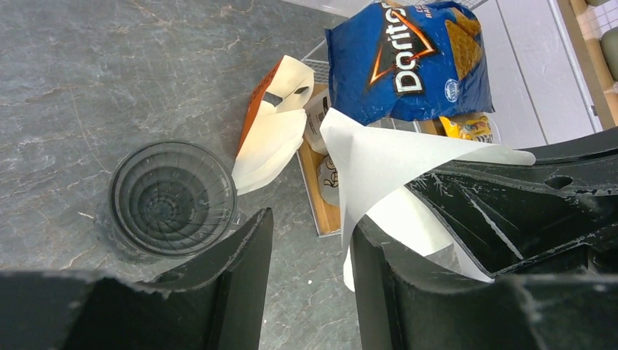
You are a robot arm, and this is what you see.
Would the dripper be in the half of this photo touching the neighbouring image if the neighbour went on the left? Format: JSON

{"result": "yes"}

Judged from the camera's view, is the sentence 'the dripper is not on the gripper's left' false or true? Format: JSON

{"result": "false"}

